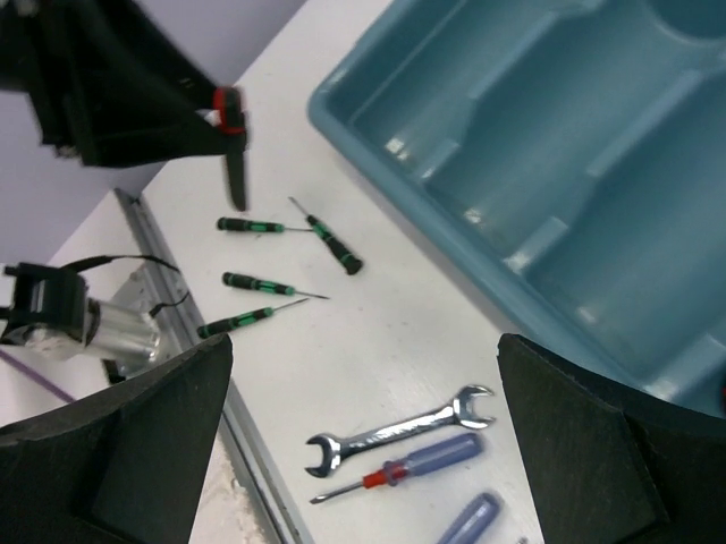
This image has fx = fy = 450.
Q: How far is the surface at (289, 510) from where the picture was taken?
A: I'd say 40.4 cm.
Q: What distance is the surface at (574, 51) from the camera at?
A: Approximately 37.3 cm.
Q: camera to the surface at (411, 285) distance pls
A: Approximately 42.0 cm.
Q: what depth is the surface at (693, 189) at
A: Close to 31.5 cm.
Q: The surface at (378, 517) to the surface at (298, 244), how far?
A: Looks like 28.6 cm.
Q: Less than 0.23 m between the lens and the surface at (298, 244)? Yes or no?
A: no
